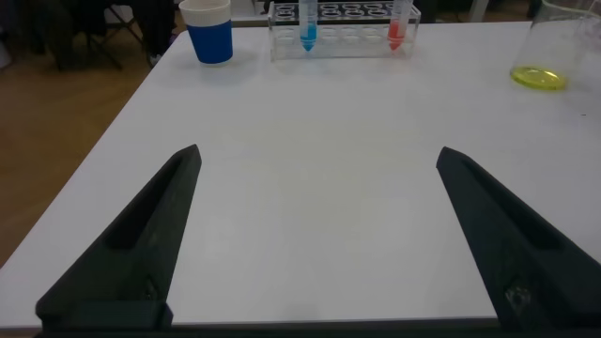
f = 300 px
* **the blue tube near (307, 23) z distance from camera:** 19 inches
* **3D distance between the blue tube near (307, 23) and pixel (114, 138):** 13 inches
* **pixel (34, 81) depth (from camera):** 81 inches
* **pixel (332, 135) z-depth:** 14 inches
